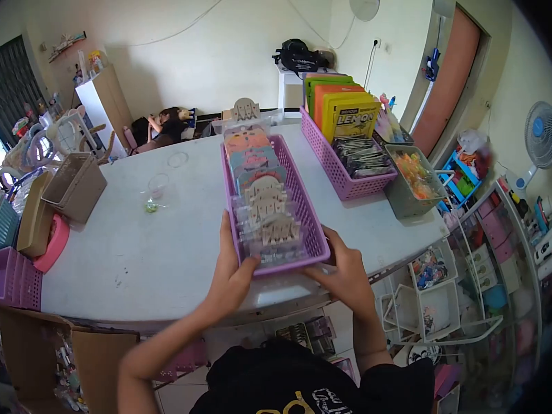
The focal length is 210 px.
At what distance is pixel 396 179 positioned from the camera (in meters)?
0.36

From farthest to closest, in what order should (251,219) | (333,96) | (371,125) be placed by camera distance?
(371,125) > (333,96) > (251,219)

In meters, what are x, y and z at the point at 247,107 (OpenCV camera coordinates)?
(-0.043, -0.159, 0.311)

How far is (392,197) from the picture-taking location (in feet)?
1.25

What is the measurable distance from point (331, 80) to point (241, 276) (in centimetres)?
39.7

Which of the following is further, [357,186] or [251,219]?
[357,186]

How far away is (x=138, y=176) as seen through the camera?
395 millimetres

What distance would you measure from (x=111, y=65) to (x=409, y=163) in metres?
2.60

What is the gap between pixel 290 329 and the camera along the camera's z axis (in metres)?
1.06

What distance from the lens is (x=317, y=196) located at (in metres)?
0.39

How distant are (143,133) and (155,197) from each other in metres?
2.17

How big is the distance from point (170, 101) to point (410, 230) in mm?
2428

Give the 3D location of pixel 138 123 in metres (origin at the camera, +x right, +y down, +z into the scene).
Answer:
(-1.586, -0.976, 1.959)

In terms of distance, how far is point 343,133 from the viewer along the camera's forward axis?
0.37 m

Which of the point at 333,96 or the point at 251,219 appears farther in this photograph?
the point at 333,96

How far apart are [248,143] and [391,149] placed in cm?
29.2

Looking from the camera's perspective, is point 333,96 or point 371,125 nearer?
point 333,96

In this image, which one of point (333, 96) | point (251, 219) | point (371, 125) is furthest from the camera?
point (371, 125)

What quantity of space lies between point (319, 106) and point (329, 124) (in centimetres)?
4.8

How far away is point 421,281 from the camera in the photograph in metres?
0.95

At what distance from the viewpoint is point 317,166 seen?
0.44 metres

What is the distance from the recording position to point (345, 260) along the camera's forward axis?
24.7 cm

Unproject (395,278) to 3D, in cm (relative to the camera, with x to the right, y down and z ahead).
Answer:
(86.4, 51.3, 129.2)
